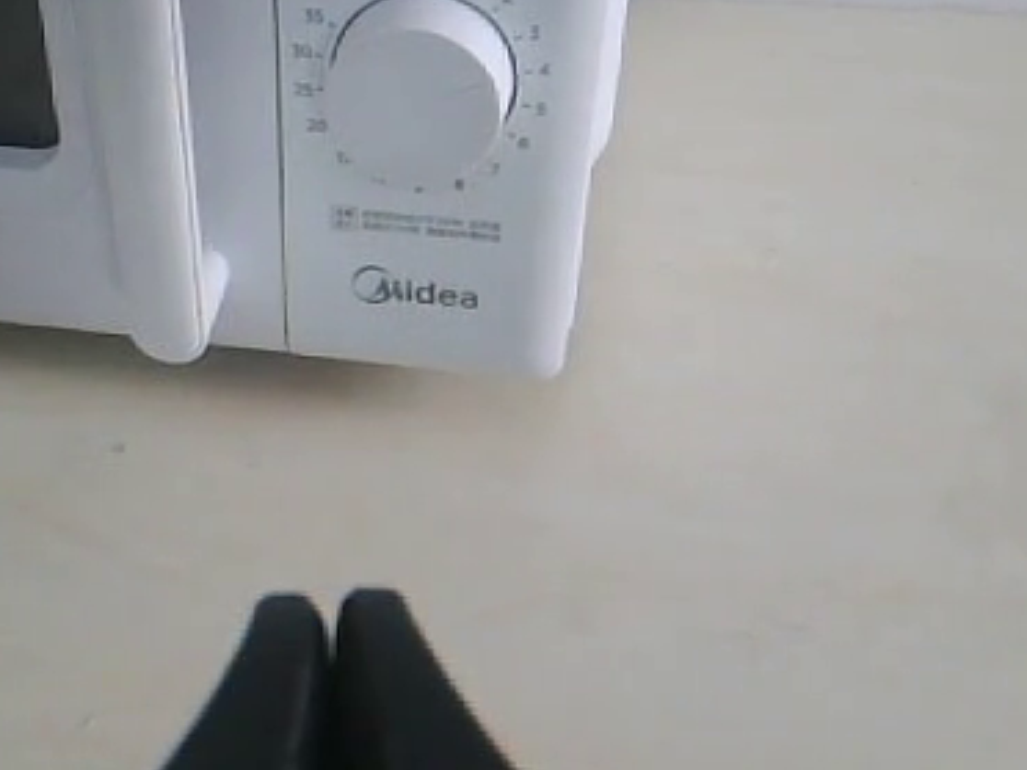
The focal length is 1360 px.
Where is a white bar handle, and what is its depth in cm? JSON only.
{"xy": [128, 122], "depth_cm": 32.8}
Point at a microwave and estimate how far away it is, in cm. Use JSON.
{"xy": [189, 37], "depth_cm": 33.9}
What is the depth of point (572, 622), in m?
0.340
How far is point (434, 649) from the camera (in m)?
0.333
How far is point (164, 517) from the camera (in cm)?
37.1
